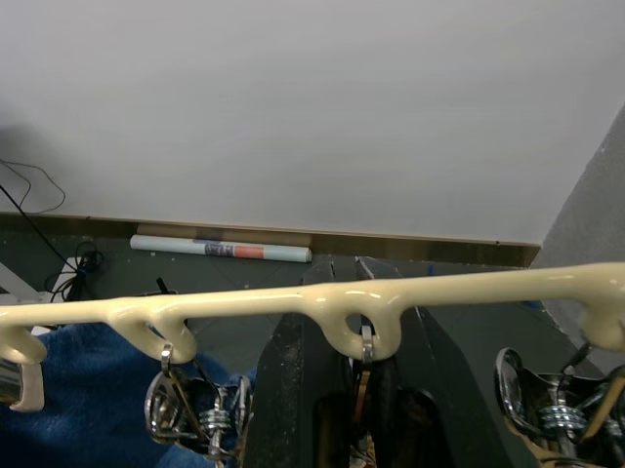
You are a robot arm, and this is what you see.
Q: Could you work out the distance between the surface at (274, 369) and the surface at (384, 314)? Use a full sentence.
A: A string stretched from the surface at (274, 369) to the surface at (384, 314) would measure 2.0 cm.
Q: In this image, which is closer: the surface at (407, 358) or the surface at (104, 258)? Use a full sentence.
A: Between the surface at (104, 258) and the surface at (407, 358), the nearer to the camera turns out to be the surface at (407, 358).
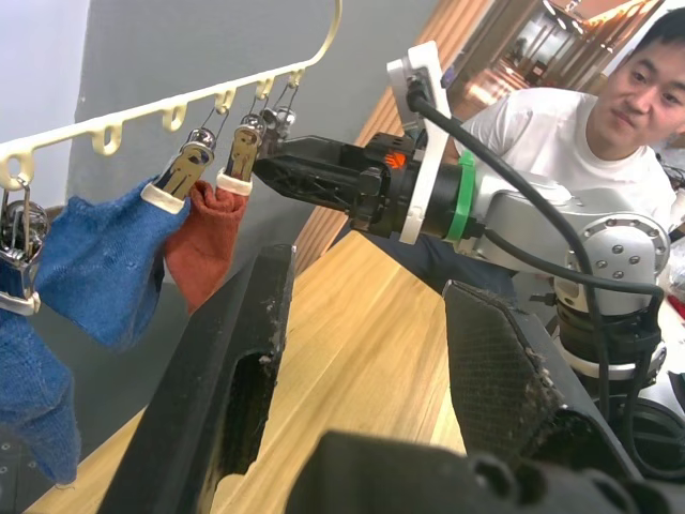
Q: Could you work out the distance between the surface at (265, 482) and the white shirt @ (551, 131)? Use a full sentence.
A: A string stretched from the surface at (265, 482) to the white shirt @ (551, 131) would measure 89.2 cm.
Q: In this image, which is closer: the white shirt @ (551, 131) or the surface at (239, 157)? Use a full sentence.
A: Between the surface at (239, 157) and the white shirt @ (551, 131), the nearer to the camera turns out to be the surface at (239, 157).
